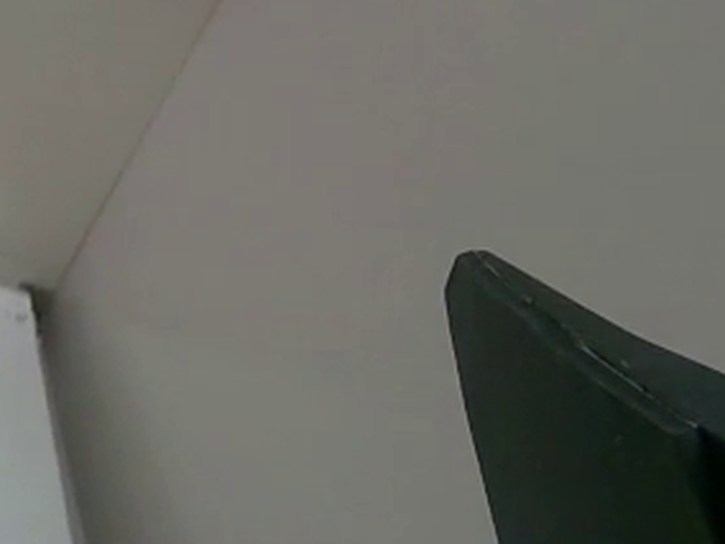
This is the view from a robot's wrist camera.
- camera proximity the spot at (x=547, y=251) vs the spot at (x=243, y=121): the spot at (x=547, y=251)
- nearer to lens (the spot at (x=476, y=121) / the spot at (x=565, y=371)): the spot at (x=565, y=371)
- the spot at (x=200, y=14) depth: 67 centimeters
- Euclidean the spot at (x=353, y=422)–the spot at (x=243, y=121): 23 centimeters
- the spot at (x=353, y=422) z distance from camera: 45 centimeters
- direct distance the spot at (x=565, y=371)–the spot at (x=463, y=432): 29 centimeters
- measured distance the spot at (x=200, y=14) to the spot at (x=476, y=121): 30 centimeters
